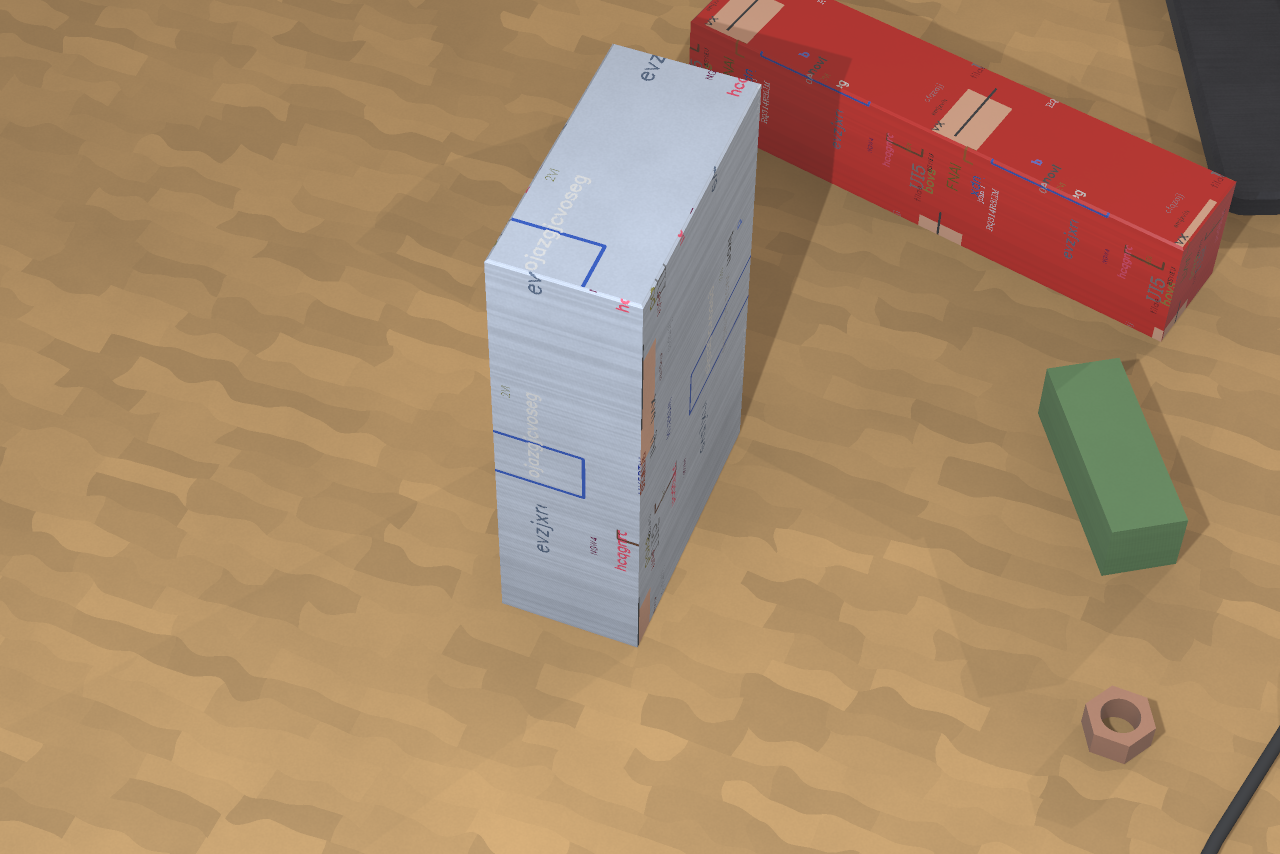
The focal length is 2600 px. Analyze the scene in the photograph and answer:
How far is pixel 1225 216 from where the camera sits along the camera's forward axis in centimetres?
89.6

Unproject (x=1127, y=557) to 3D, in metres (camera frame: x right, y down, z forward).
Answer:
(0.156, 0.042, 0.831)

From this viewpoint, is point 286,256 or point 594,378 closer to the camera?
point 594,378

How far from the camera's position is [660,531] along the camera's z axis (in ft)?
2.617

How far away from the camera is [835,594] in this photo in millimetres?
831

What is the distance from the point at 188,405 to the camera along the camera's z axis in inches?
34.57

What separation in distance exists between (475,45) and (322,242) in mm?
116

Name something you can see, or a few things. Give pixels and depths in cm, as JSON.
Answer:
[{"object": "nut", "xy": [1124, 710], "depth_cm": 79.8}, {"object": "block", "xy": [1112, 467], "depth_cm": 83.5}]

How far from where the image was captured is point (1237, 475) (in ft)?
2.832

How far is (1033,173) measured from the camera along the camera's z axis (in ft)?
2.906

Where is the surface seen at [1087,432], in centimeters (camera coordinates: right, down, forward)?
(14.5, 0.2, 84.4)

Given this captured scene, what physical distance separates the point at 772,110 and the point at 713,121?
0.205 metres

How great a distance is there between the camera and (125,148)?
3.136ft

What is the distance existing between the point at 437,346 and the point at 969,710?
227 millimetres

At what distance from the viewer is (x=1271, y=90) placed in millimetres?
964

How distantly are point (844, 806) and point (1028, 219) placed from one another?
231 mm

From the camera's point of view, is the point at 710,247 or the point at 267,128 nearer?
the point at 710,247

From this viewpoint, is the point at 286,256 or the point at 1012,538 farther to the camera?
the point at 286,256
